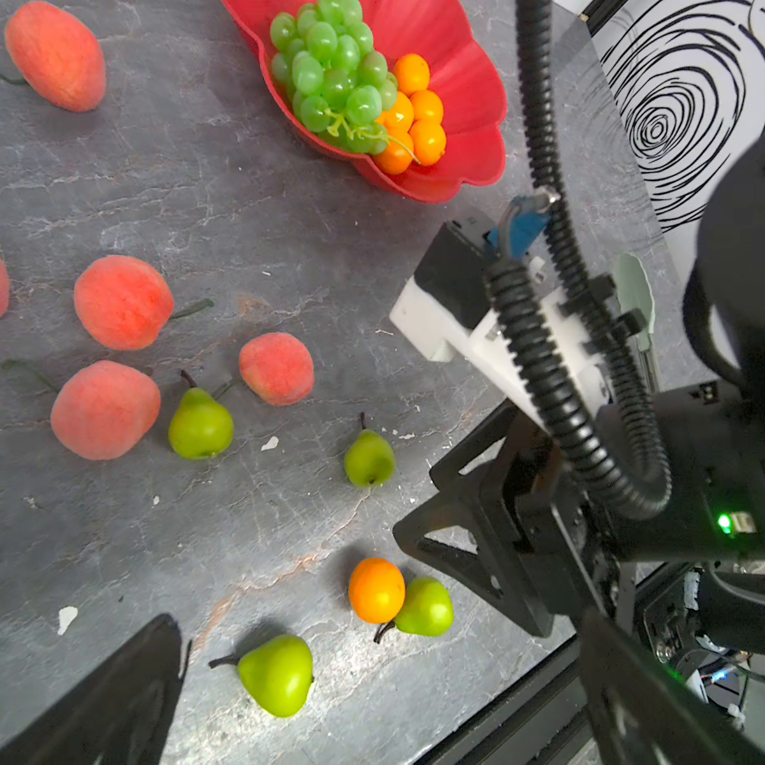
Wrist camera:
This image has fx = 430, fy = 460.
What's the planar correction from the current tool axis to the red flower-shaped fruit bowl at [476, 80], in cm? right 9.2, up 14.7
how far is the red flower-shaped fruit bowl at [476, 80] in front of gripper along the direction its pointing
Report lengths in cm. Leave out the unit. 40.4
